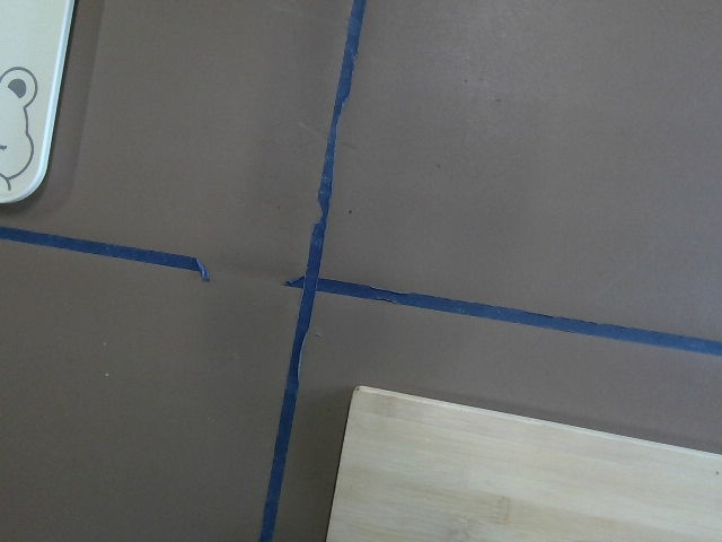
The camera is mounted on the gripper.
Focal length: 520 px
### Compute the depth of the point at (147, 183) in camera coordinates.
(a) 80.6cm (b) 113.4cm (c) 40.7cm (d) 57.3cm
c

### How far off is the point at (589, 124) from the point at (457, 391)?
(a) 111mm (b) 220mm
b

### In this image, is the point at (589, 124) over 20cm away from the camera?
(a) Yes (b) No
a

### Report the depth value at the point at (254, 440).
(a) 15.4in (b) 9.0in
a

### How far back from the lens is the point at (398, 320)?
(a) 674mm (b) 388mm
b

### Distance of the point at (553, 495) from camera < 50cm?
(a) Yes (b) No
a

